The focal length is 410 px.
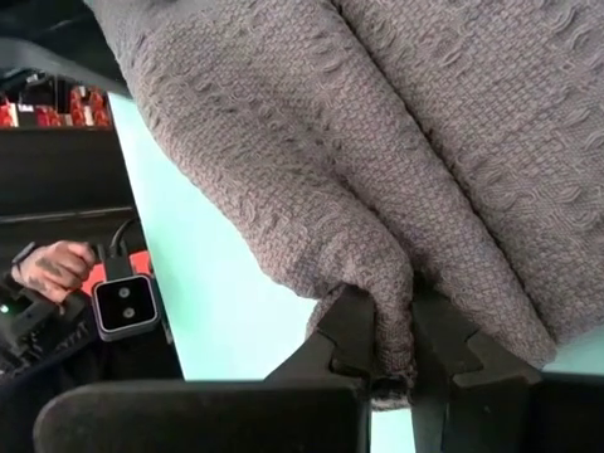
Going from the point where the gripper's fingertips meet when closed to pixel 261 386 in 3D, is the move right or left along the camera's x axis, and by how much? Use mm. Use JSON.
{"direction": "left", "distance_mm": 24}

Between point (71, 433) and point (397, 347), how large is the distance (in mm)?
64

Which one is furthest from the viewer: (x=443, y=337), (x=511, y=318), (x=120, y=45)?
(x=120, y=45)

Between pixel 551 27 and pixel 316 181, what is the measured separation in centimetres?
6.9

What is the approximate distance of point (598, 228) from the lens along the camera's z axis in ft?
0.293

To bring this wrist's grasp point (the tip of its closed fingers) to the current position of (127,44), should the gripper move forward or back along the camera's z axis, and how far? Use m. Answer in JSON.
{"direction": "forward", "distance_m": 0.033}

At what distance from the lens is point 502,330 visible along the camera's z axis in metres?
0.097

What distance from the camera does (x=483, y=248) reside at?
3.98 inches

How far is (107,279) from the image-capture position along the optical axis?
14.83 inches

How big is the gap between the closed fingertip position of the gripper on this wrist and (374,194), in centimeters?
2.8

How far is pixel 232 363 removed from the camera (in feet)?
0.903

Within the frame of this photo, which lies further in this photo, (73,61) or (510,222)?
(73,61)

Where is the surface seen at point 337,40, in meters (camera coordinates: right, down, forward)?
(0.011, -0.055, 0.120)

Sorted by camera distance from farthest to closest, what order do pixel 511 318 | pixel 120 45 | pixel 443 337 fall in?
pixel 120 45, pixel 511 318, pixel 443 337

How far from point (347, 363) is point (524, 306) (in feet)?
0.197

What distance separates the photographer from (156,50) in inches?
5.24

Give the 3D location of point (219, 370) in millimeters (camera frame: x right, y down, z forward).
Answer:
(-58, 102, 297)

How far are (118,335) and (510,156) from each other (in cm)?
34.5

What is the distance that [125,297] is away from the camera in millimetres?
373

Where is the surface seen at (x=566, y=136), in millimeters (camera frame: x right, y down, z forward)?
(64, -22, 93)

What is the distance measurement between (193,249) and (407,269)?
241 mm

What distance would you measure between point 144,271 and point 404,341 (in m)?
0.351

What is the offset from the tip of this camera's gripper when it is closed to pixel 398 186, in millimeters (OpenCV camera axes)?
(6, -30, 2)

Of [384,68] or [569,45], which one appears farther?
[384,68]

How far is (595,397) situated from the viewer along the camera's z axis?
33mm

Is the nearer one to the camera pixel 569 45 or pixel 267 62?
pixel 569 45

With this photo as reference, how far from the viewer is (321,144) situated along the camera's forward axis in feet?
0.394
